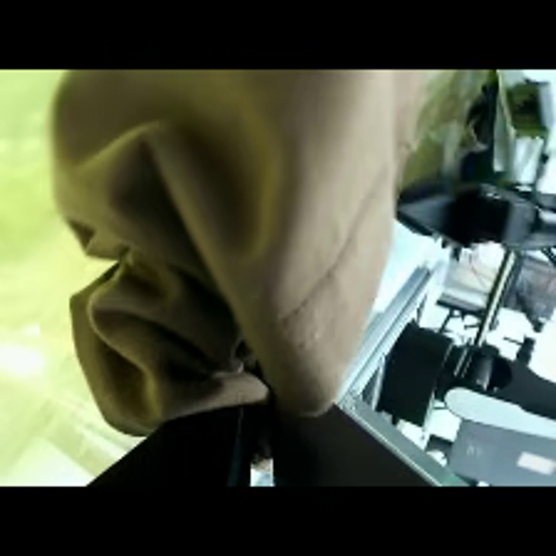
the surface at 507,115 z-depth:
77.1 cm
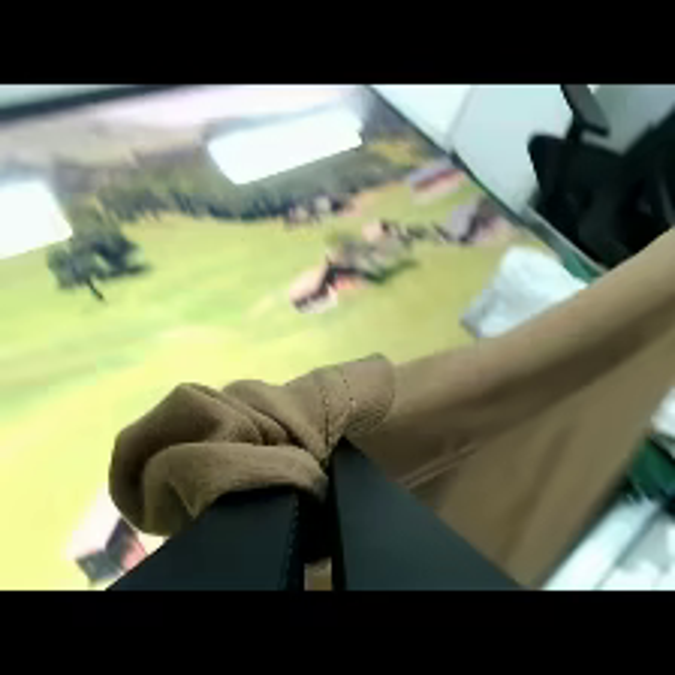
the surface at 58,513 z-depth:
66.9 cm
